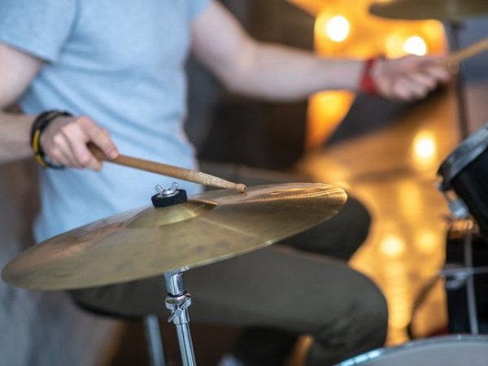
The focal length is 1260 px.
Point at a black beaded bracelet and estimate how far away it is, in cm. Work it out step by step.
Pixel: (37, 133)
Edges: (40, 163), (47, 111)
Size in the image = √((47 - 40)² + (163 - 111)²) = 52 px
Actual size ≈ 7.0 cm
Distance = focal length × actual size / size in the image = 1260 × 7.0 / 52 = 169.6 cm
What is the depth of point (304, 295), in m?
1.773
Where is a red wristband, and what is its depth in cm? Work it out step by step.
Pixel: (368, 78)
Edges: (368, 93), (372, 57)
Size in the image = √((372 - 368)² + (93 - 57)²) = 36 px
Actual size ≈ 6.0 cm
Distance = focal length × actual size / size in the image = 1260 × 6.0 / 36 = 210.0 cm
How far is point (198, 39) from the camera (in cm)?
215.0
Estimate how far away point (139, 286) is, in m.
1.829
